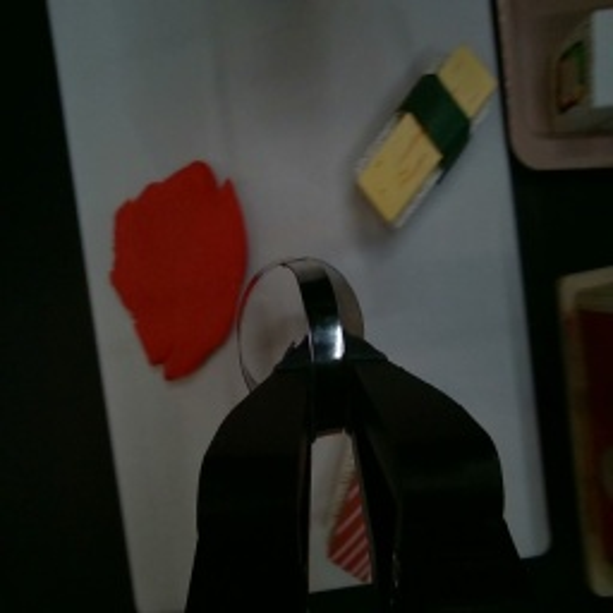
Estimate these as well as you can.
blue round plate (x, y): blue round plate not found
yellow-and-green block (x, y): 427,144
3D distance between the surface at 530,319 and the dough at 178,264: 22.3 cm
